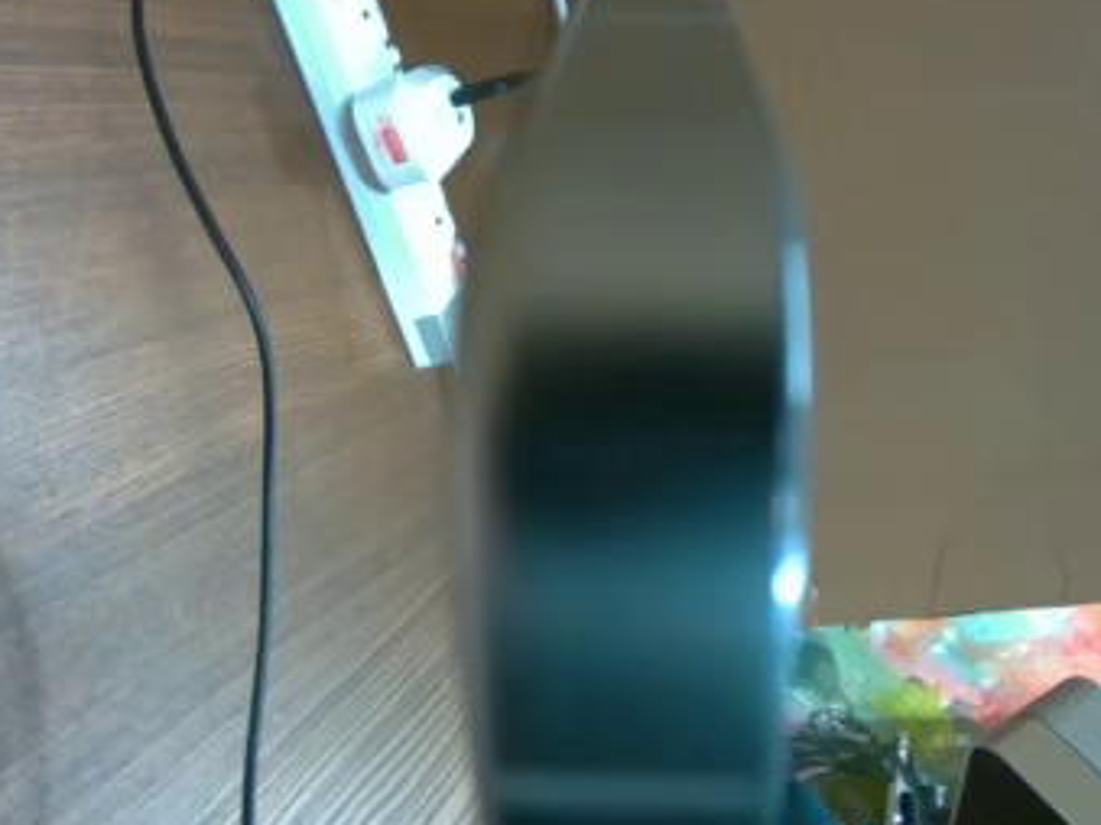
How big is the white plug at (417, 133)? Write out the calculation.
Physical size ≈ 5.1 cm
Opposite edges: (399, 72), (431, 181)
Size in pixels = sqrt((431 - 399)^2 + (181 - 72)^2) = 114 px
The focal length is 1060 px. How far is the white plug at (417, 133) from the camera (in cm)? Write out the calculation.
Distance from the camera = focal length * physical size / size in pixels = 1060 * 5.1 / 114 = 47.4 cm
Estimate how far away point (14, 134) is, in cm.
33.8
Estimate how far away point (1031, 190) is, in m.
0.83
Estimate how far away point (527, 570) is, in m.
0.05
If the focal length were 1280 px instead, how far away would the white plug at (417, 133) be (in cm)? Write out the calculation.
Distance from the camera = focal length * physical size / size in pixels = 1280 * 5.1 / 114 = 57.3 cm
